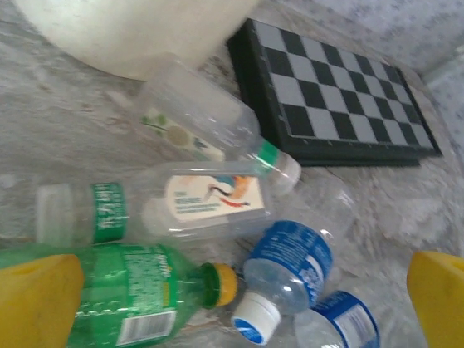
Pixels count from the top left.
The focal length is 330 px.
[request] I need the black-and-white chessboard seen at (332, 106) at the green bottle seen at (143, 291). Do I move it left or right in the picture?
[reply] left
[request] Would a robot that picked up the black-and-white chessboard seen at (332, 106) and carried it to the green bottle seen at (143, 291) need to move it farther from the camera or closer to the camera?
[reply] closer
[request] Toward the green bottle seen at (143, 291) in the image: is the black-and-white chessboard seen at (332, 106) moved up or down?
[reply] down
